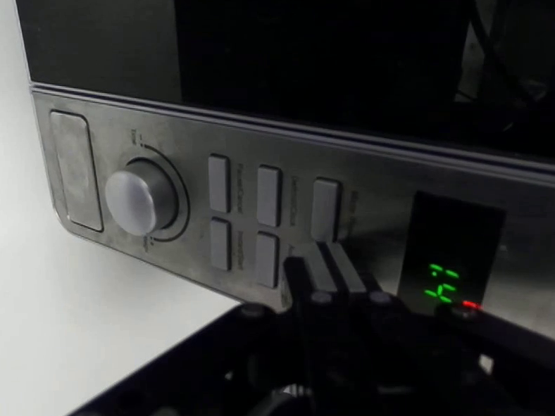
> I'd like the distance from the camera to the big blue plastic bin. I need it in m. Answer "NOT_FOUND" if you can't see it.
NOT_FOUND
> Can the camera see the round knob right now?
yes
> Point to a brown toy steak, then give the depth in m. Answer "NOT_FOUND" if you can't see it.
NOT_FOUND
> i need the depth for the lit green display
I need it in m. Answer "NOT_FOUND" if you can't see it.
0.150m
